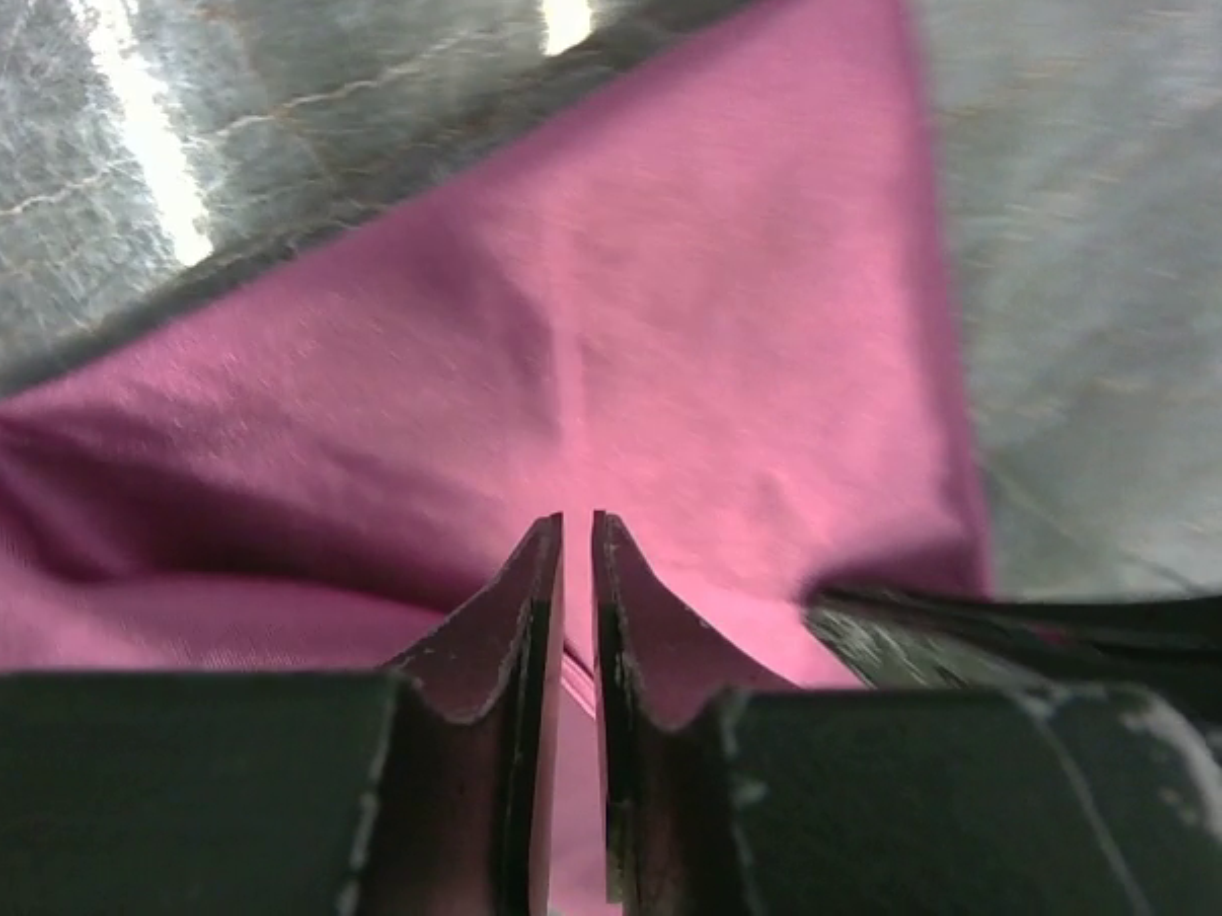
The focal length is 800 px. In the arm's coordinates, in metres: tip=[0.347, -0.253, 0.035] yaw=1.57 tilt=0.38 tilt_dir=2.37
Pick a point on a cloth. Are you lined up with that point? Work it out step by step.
Cloth: pixel (669, 317)
Going straight down, the gripper lands at: (545, 457)
Gap right in the image ≈ 0.026 m
Gap up in the image ≈ 0.030 m
Image right, in the arm's axes = (cos(yaw), sin(yaw)) = (cos(1.57), sin(1.57)) = (0.001, 1.000)
Image up, in the arm's axes = (-sin(yaw), cos(yaw)) = (-1.000, 0.001)
Move = gap right × image right + gap up × image up = 0.026 × (0.001, 1.000) + 0.030 × (-1.000, 0.001) = (-0.030, 0.026) m
Goal = tip + move = (0.347, -0.253) + (-0.030, 0.026) = (0.317, -0.227) m
Distance to move = √((-0.030)² + 0.026²) = 0.040 m
Lined up (within 0.02 m)? 0.040 ≥ 0.02, so no
